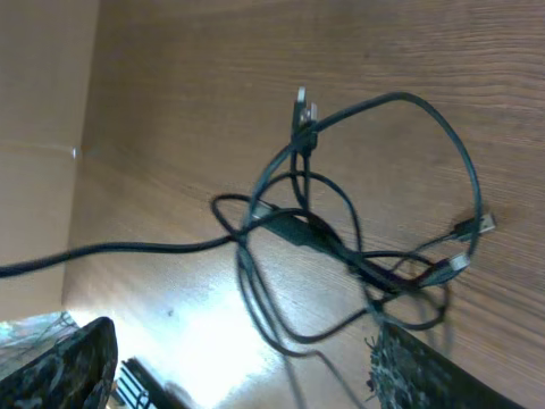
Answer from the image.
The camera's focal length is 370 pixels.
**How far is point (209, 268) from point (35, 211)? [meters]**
~0.525 meters

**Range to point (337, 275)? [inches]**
~15.1 inches

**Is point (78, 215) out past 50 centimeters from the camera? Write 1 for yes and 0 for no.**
1

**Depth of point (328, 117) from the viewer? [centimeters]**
~38.7 centimeters

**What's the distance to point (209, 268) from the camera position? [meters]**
~0.515 meters

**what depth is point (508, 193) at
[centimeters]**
~29.2 centimeters

